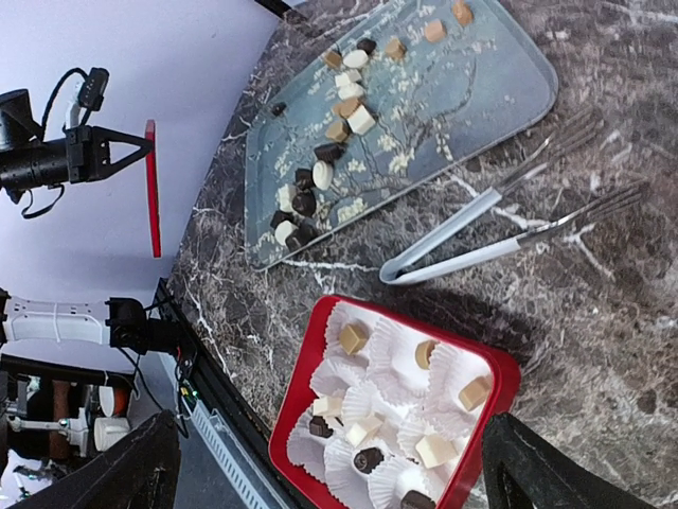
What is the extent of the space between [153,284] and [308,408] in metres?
0.600

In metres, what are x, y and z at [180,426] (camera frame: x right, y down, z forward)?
(-0.272, 0.315, 0.578)

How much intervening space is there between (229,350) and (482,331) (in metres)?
0.380

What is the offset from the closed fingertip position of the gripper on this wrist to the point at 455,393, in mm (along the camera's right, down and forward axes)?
(100, 58, 169)

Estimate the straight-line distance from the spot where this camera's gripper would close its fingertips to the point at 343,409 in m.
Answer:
0.241

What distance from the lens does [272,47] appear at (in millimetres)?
705

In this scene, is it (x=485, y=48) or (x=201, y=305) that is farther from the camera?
(x=201, y=305)

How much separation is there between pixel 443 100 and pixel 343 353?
282mm

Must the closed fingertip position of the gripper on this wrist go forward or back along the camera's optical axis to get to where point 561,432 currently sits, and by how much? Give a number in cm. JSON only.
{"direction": "forward", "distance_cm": 11.0}

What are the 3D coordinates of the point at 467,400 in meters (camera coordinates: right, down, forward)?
(0.104, 0.108, 0.243)

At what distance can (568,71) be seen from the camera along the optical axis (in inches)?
10.04

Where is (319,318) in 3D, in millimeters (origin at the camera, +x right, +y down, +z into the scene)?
(-9, 60, 338)

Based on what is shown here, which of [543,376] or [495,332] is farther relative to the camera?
[495,332]

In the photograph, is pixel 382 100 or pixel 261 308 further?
pixel 261 308

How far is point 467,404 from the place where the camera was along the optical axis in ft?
0.802

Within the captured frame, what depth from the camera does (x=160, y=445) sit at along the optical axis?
0.270 feet

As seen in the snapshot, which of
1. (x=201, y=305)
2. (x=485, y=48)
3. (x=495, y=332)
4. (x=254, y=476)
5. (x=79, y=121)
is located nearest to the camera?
(x=495, y=332)

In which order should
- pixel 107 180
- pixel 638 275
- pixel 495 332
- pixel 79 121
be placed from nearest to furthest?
pixel 638 275 → pixel 495 332 → pixel 79 121 → pixel 107 180

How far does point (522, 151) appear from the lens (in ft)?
0.916

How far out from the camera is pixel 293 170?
1.648 feet

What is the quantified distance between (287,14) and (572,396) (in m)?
0.868

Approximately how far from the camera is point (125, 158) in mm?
395

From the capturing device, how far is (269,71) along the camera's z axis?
673mm

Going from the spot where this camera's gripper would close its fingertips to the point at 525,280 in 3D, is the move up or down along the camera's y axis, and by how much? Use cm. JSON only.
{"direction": "up", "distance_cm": 3.2}

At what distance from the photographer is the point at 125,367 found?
0.800m

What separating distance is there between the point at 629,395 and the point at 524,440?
197 mm

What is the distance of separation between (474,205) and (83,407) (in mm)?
1564
